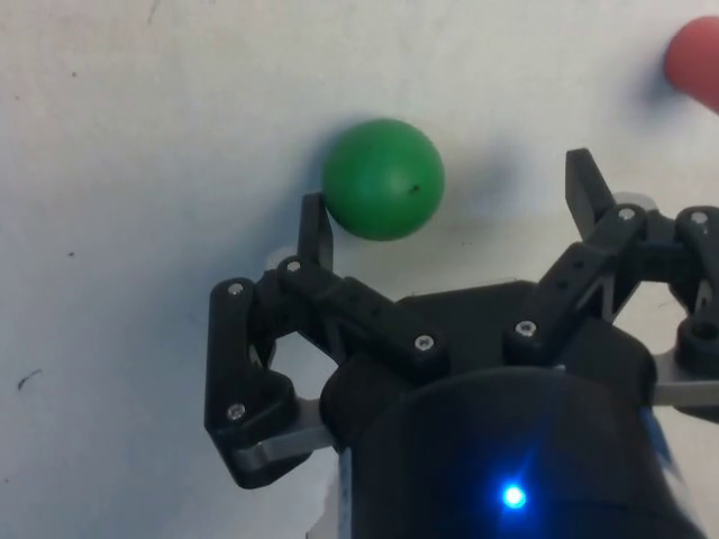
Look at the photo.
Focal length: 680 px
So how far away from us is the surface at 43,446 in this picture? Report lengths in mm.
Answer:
Around 323 mm.
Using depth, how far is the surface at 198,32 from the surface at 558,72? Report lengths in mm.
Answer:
That's roughly 130 mm.
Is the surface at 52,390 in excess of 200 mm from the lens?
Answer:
Yes
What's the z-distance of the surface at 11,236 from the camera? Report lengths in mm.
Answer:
258 mm.
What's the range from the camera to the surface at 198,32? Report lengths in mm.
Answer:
About 226 mm.
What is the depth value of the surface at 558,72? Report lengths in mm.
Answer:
256 mm or so.
